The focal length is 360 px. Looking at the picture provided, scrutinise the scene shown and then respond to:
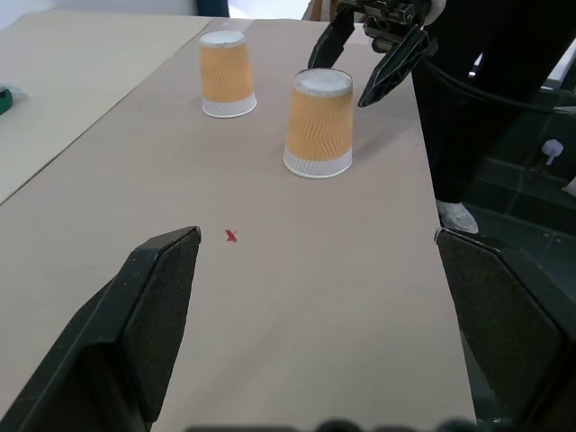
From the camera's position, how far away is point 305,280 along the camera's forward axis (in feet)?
0.855

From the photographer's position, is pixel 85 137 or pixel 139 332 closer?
pixel 139 332

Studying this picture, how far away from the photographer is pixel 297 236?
293mm

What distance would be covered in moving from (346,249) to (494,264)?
0.676 ft

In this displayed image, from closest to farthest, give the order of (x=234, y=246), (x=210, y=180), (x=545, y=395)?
1. (x=545, y=395)
2. (x=234, y=246)
3. (x=210, y=180)

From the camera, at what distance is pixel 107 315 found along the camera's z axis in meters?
0.062

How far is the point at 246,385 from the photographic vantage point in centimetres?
20.5

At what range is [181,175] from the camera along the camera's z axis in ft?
1.159

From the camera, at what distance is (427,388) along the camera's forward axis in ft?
0.666

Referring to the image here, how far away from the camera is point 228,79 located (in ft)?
1.381

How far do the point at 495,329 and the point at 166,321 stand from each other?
0.232 ft

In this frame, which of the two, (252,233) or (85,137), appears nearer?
(252,233)

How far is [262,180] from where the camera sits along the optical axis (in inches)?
13.72

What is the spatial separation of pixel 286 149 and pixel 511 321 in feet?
1.000

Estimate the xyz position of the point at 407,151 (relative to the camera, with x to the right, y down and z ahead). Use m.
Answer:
(0.128, -0.069, 0.384)

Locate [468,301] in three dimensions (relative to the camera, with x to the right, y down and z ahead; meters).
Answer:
(0.043, 0.021, 0.085)

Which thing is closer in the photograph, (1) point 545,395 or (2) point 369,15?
(1) point 545,395

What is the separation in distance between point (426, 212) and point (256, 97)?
0.278 m

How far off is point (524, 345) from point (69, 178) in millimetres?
392

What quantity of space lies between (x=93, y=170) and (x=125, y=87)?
197 mm

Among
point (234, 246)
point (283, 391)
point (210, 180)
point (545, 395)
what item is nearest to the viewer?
point (545, 395)

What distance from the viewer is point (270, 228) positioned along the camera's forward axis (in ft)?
0.986

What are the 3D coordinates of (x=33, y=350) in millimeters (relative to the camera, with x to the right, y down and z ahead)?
(-161, 86, 224)
